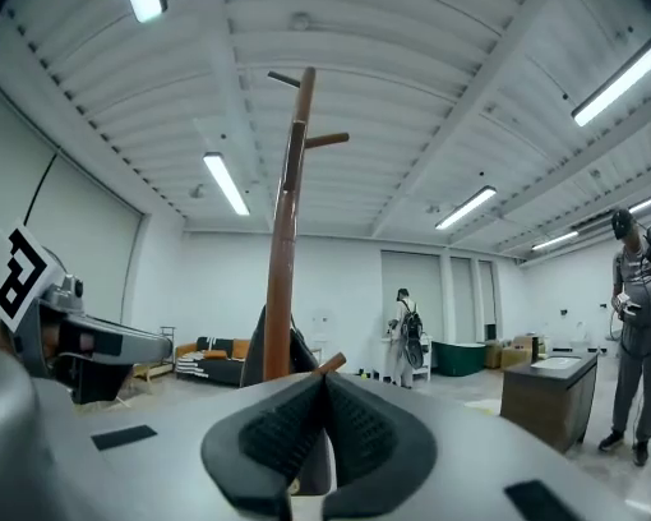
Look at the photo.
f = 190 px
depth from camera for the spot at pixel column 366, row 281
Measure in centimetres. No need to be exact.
438 centimetres.
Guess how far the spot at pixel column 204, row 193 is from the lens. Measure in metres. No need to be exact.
2.66 metres.
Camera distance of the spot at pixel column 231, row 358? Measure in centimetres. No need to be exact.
339 centimetres.
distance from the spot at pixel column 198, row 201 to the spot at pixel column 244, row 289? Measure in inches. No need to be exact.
82 inches.
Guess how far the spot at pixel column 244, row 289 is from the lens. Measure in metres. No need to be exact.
4.04 metres.
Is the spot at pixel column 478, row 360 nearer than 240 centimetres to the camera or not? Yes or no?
No.
